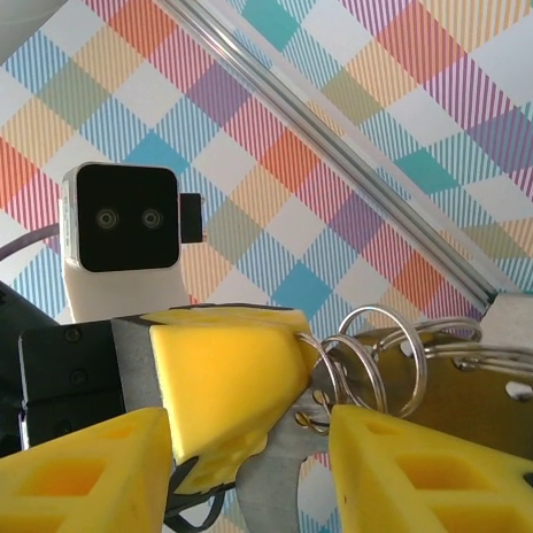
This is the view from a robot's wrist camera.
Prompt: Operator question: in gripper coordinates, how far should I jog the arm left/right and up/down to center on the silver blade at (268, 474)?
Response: Move the gripper 6mm right and 39mm down.

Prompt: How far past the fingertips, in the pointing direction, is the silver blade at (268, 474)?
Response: 19mm more.

